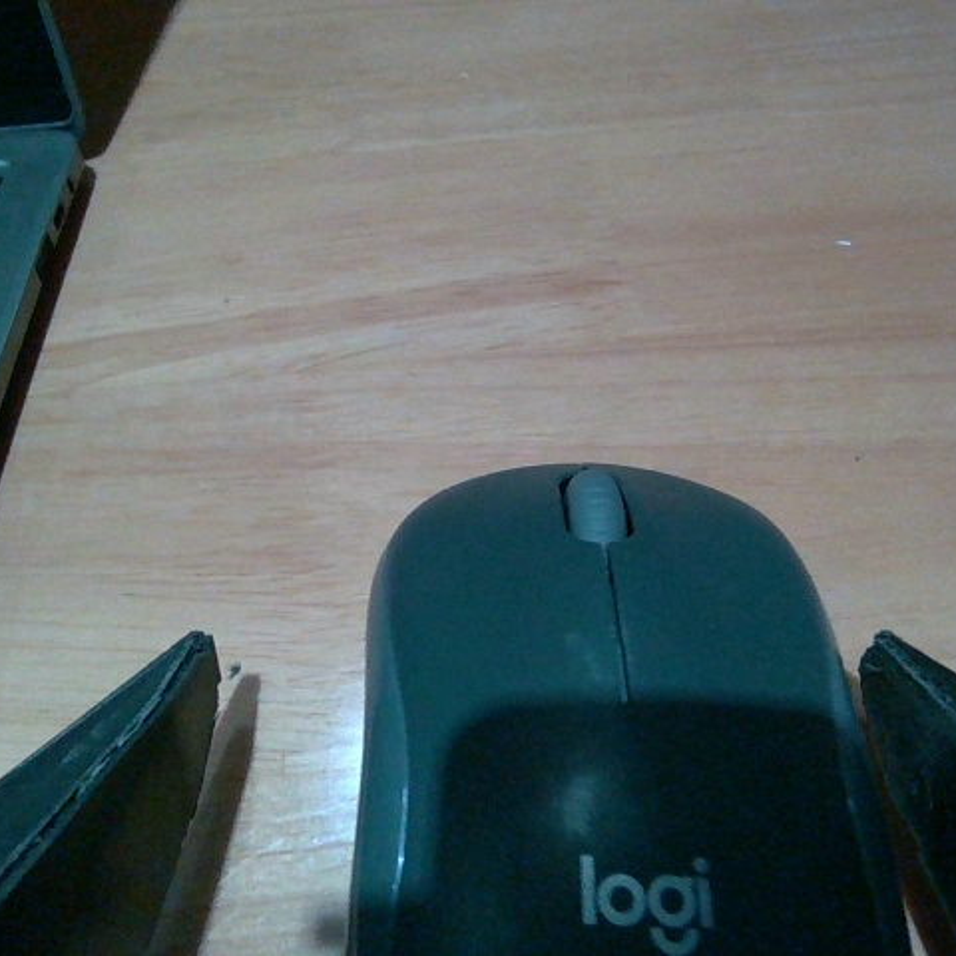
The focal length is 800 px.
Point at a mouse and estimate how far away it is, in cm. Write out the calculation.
Pixel: (620, 716)
Edge pixels: (365, 710), (855, 710)
Size in the image = 855 − 365 = 490 px
Physical size ≈ 5.6 cm
Distance from the camera = focal length × physical size / size in the image = 800 × 5.6 / 490 = 9.1 cm
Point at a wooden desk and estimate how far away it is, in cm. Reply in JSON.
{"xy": [488, 239], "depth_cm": 18.4}
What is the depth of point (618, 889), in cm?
7.3
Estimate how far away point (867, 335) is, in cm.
16.2
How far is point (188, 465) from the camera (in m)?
0.145
